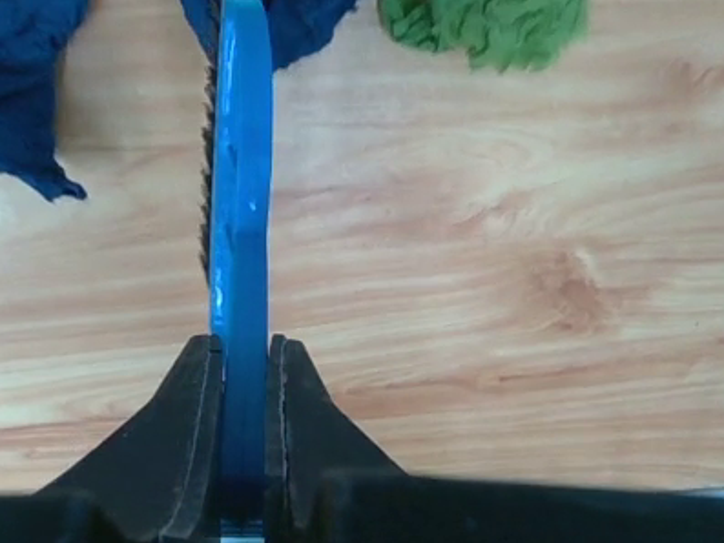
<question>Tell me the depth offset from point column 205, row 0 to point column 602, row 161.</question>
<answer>~7.1 cm</answer>
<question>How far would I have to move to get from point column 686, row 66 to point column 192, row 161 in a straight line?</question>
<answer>~19.0 cm</answer>
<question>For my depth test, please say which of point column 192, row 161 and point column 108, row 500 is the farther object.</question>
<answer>point column 192, row 161</answer>
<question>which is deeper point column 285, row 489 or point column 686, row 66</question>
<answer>point column 686, row 66</answer>
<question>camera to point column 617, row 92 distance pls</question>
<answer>~31.4 cm</answer>
